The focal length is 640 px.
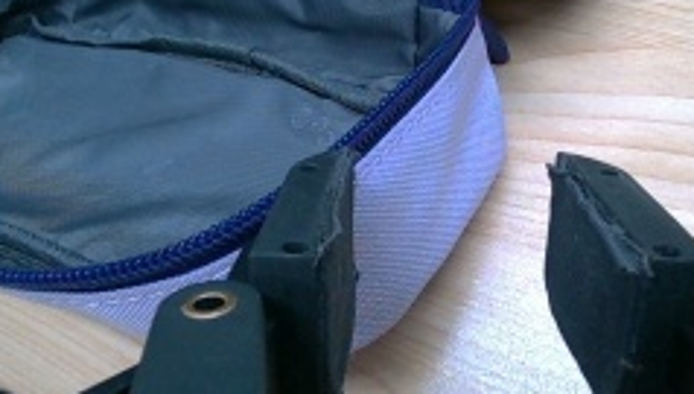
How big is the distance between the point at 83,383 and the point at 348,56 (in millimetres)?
112

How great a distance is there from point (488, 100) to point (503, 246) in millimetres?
36

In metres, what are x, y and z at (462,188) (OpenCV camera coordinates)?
(0.024, -0.002, 0.132)

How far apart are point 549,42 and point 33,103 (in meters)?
0.168

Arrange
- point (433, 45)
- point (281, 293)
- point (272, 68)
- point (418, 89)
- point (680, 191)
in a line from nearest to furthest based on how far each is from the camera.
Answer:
1. point (281, 293)
2. point (418, 89)
3. point (680, 191)
4. point (433, 45)
5. point (272, 68)

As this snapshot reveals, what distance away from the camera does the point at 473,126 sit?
0.142 m

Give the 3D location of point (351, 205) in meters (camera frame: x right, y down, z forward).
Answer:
(0.001, 0.001, 0.091)

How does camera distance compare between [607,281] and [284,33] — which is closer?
[607,281]

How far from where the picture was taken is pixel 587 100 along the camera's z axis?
176 millimetres

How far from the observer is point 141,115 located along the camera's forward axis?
199mm

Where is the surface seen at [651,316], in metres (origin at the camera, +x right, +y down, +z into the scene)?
(0.035, 0.014, 0.070)

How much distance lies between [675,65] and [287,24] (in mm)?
119

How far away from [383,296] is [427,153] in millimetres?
32

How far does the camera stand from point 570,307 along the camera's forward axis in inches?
3.49

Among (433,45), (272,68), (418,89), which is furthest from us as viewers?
(272,68)

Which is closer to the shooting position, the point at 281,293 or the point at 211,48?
the point at 281,293

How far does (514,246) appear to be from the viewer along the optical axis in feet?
0.490

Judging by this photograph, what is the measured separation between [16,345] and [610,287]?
0.147 m

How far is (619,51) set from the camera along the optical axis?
0.186m

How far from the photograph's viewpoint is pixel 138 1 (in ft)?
0.765

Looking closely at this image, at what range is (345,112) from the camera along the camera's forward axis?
0.181 metres

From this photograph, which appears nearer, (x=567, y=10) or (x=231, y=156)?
(x=231, y=156)

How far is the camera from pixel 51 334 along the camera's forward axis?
164 millimetres
